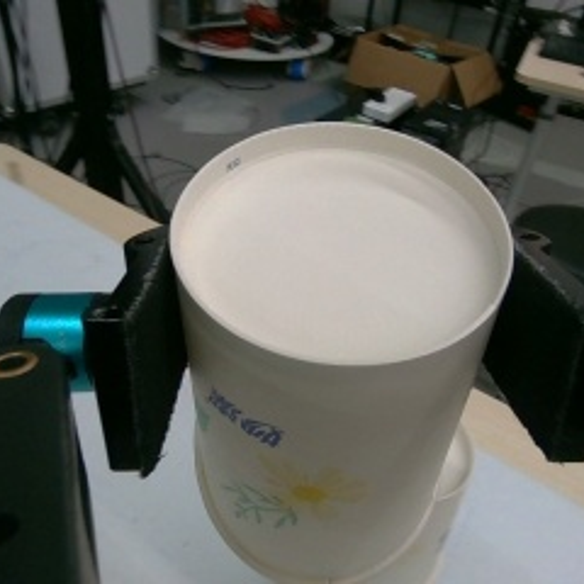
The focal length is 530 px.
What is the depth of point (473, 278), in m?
0.093
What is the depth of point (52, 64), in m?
1.935
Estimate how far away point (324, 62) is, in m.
3.119
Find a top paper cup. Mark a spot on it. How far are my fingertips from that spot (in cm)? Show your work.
Where the fingertips would meet: pixel (331, 322), depth ≈ 11.2 cm
Top paper cup: pixel (337, 366), depth ≈ 7.6 cm
Forward = object depth - fingertip depth = 7.6 - 11.2 = -3.6 cm
Right of the fingertips ≈ -0.2 cm
Down from the fingertips ≈ 0.4 cm
Distance = sqrt(forward^2 + right^2 + down^2) = sqrt((-3.6)^2 + (-0.2)^2 + 0.4^2) = 3.6 cm
